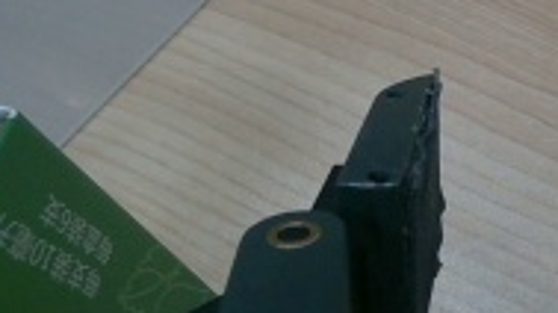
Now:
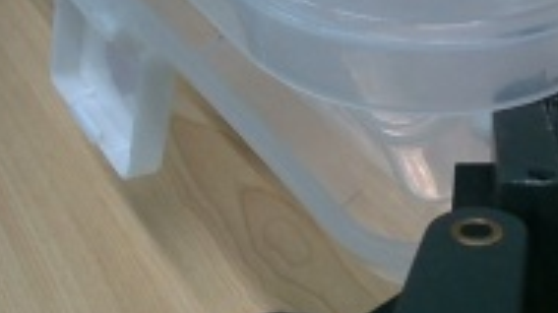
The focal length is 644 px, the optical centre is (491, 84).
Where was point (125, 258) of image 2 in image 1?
out of view
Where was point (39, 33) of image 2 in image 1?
out of view
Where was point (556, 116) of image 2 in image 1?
on the gripper
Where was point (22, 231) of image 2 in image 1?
out of view
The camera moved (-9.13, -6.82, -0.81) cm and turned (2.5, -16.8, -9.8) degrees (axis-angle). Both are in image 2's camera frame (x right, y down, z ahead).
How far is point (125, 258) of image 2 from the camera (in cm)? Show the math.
In image 1: out of view, so can't triangulate
Depth ≈ 24.3 cm
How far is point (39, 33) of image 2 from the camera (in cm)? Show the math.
In image 1: out of view, so can't triangulate
Depth ≈ 32.7 cm
